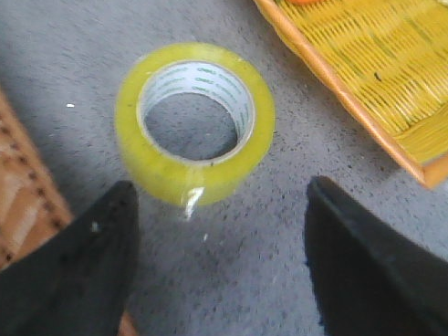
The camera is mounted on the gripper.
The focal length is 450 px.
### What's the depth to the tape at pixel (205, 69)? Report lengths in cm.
33.3

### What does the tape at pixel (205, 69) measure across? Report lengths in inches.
4.3

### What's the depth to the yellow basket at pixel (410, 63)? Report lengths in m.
0.409

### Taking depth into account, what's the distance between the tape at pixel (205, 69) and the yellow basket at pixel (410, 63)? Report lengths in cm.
19.8

